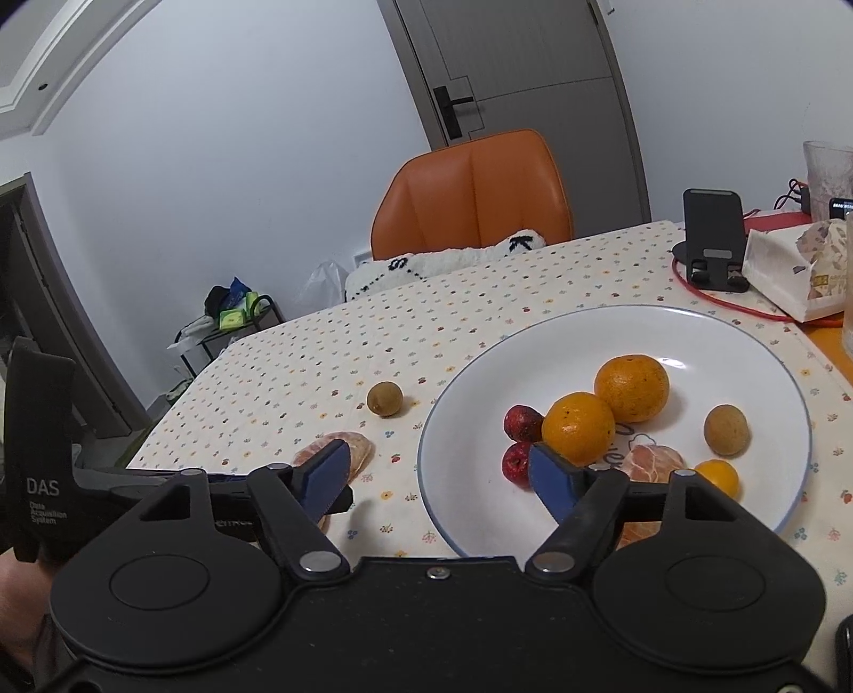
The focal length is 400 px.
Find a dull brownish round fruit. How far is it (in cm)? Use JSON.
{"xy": [386, 395], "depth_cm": 30.0}
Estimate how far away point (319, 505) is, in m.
0.106
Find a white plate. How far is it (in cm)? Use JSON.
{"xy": [715, 364], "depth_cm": 20.0}
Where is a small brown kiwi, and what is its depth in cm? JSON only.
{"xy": [726, 429], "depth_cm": 15.9}
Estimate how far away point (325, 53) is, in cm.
131.2
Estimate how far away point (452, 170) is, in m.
0.816
